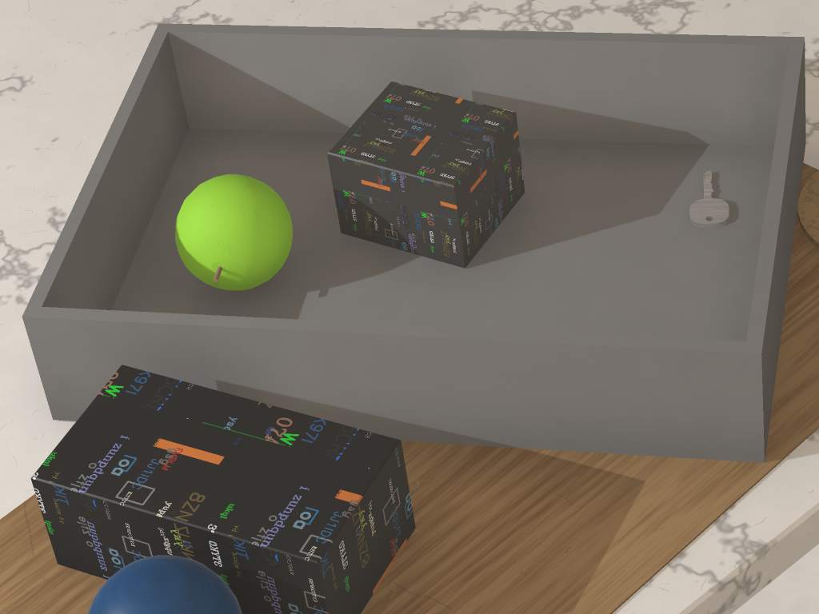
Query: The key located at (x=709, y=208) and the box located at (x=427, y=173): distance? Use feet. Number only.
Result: 0.5
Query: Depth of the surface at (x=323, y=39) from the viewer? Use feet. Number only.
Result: 4.6
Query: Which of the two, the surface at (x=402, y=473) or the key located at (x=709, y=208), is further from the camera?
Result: key located at (x=709, y=208)
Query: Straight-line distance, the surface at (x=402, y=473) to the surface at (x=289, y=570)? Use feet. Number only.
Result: 0.3
